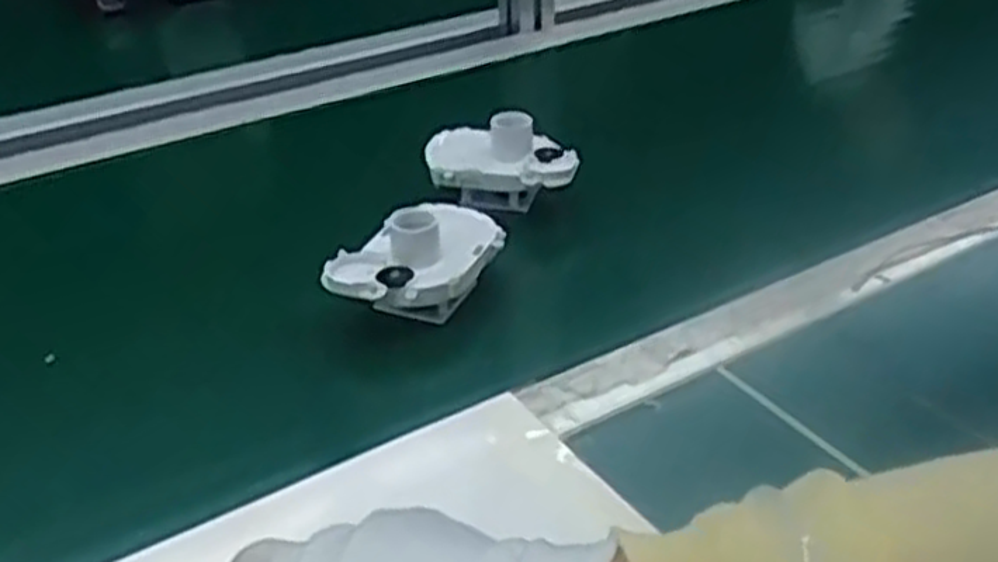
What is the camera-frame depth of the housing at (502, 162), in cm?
67.5
